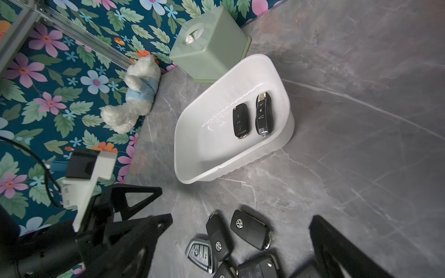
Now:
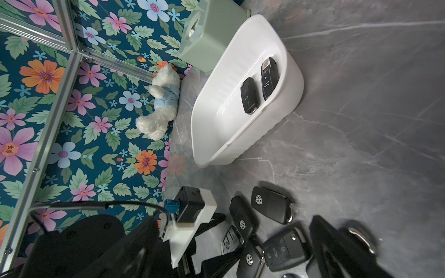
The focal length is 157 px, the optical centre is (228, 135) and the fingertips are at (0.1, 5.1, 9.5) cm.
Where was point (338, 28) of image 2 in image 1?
[327, 90]
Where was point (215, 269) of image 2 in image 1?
out of view
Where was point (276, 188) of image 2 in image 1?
[256, 214]
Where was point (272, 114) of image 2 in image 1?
[265, 149]
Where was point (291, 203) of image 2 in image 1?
[270, 232]
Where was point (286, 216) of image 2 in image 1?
[264, 243]
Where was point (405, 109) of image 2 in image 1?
[367, 173]
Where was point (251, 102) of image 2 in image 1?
[243, 128]
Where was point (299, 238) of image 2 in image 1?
[275, 265]
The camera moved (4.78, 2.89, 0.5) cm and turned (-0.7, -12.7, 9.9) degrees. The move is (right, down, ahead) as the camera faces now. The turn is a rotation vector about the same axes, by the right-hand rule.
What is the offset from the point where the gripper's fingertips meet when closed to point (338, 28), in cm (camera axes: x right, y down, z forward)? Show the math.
Match in image 1: (327, 90)
Lens distortion: small
Corrected for the turn = (327, 90) rotated by (0.7, 12.7, -9.9) degrees = (373, 56)
Disparity in x = 373 - 338 = 35 px
Pixels from centre = 373 - 228 = 145 px
Depth = (focal length · move right - pixels from centre · move ahead) / disparity = (157 · 4.78 - 145 · 0.5) / 35 = (750.46 - 72.5) / 35 = 677.96 / 35 = 19.4 cm
Right of the camera ≈ 13.7 cm
Down from the camera ≈ -12.4 cm
Offset = (right, down, depth) - fingertips = (13.7, -12.4, 19.4) - (0.1, 5.1, 9.5) = (13.6, -17.5, 9.9) cm
If I closed now, would that point be between the fingertips? no
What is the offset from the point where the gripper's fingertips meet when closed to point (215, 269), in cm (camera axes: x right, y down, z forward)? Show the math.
Match in image 1: out of view, so can't triangulate
Estimated depth ≈ 20.6 cm
Right of the camera ≈ -1.8 cm
Down from the camera ≈ 16.6 cm
Offset = (right, down, depth) - fingertips = (-1.8, 16.6, 20.6) - (0.1, 5.1, 9.5) = (-1.9, 11.5, 11.1) cm
If I closed now, would that point be between the fingertips? no
